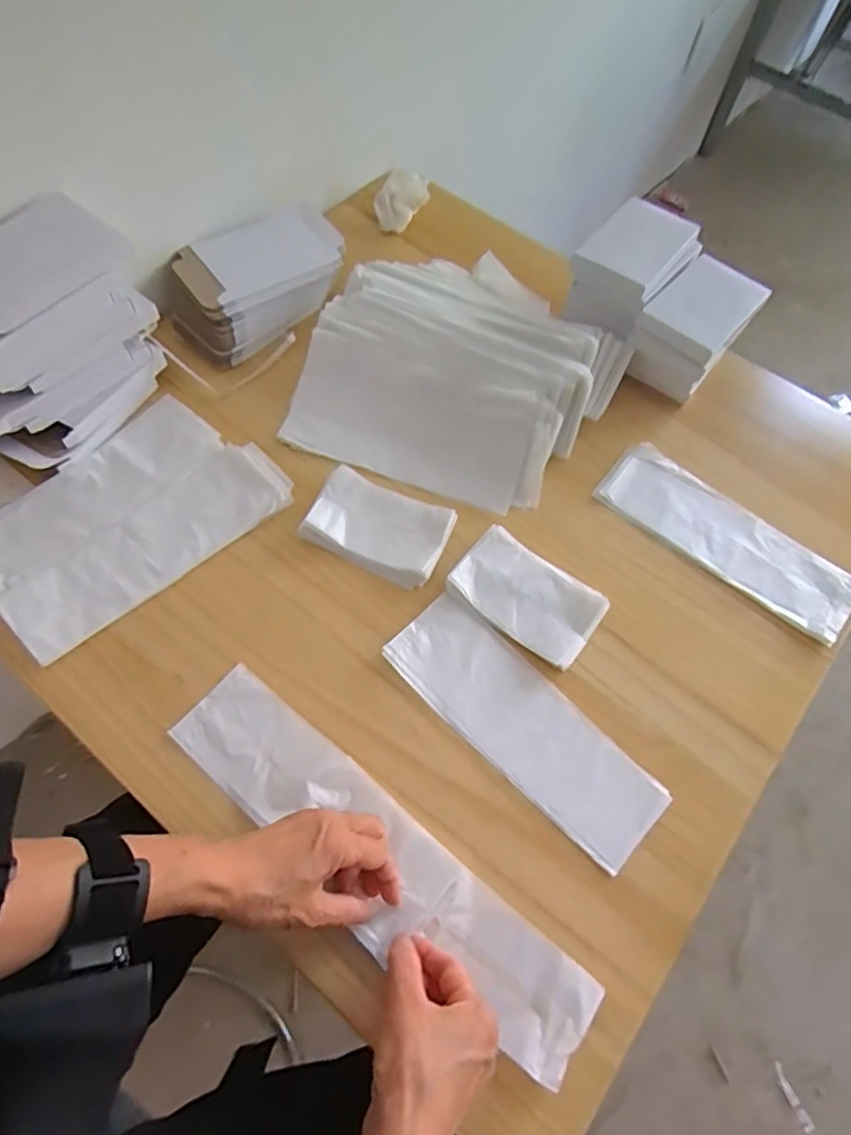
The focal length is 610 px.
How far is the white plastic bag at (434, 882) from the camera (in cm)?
44.7
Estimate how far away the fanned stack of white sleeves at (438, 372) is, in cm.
65.3
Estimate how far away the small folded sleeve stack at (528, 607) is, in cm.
55.2
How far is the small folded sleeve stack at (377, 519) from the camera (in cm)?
57.9
